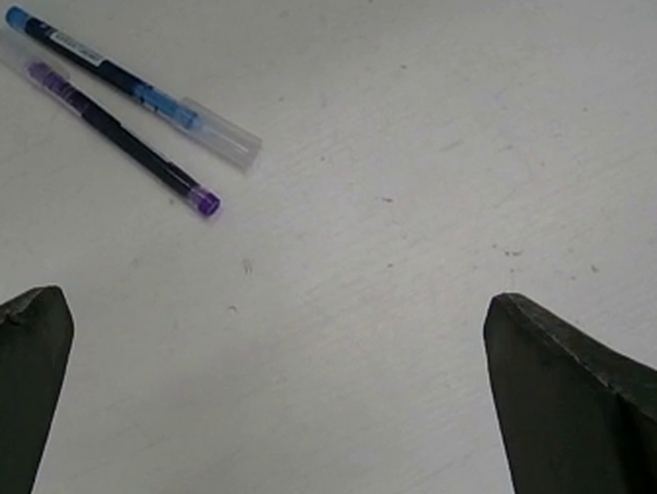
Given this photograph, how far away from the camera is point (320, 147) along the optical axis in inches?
13.37

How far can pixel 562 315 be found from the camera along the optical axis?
31.7 centimetres

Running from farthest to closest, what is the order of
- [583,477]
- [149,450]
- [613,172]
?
[613,172]
[149,450]
[583,477]

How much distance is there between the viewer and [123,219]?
335 mm

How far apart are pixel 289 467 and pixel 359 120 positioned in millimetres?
151

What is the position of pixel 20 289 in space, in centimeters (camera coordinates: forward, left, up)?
(32.8, 13.4, -1.9)

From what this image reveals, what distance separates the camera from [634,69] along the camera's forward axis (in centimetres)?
34.3

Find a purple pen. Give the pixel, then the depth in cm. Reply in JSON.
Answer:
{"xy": [121, 137], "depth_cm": 33.7}

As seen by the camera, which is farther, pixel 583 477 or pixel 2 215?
pixel 2 215

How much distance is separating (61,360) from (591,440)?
0.101 m

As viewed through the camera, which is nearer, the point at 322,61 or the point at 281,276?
the point at 281,276

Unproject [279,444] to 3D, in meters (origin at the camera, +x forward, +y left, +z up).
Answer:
(0.308, 0.020, -0.078)

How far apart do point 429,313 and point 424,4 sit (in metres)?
0.145

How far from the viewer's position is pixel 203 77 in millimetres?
351

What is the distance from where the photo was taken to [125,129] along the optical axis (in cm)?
33.9

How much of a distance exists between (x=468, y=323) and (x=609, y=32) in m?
0.150

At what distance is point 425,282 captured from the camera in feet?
1.058

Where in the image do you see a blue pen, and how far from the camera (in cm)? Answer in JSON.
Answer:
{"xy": [96, 63], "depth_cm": 34.6}

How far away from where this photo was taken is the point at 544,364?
11.6 cm
